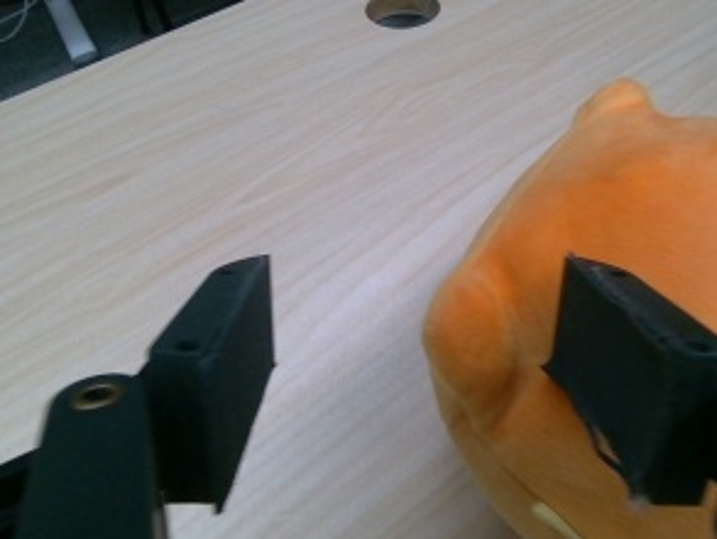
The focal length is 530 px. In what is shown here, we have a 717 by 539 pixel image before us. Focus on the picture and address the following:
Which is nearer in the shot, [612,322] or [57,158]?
[612,322]

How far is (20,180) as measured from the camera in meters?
0.284

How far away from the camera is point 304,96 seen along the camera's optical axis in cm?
30.6

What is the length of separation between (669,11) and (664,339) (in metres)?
0.348

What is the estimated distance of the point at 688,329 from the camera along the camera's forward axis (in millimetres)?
72

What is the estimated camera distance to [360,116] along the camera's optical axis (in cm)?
29.2

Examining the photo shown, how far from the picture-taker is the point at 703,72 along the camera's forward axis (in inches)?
11.44

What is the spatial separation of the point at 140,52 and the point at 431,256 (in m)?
0.250

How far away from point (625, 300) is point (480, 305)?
33 millimetres

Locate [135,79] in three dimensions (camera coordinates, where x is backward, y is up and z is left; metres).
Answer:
(-0.330, 0.117, 0.138)

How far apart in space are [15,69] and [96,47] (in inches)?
10.68

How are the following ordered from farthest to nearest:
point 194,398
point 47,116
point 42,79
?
point 42,79
point 47,116
point 194,398

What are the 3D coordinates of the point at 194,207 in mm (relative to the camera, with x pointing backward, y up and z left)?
(-262, 31, 80)

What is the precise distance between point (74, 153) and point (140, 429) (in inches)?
11.01

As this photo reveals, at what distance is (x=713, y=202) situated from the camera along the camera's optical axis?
0.337ft

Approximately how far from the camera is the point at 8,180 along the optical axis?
0.935 feet

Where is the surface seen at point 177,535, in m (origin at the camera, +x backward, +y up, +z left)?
(-0.176, -0.088, 0.060)

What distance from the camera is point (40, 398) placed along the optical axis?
20.9 centimetres

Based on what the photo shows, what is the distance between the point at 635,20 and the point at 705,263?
30.0 centimetres

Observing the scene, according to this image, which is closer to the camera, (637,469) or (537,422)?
(637,469)

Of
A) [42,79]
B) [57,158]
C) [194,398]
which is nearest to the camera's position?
[194,398]

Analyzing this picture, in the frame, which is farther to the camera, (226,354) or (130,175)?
(130,175)

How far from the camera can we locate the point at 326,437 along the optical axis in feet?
0.628
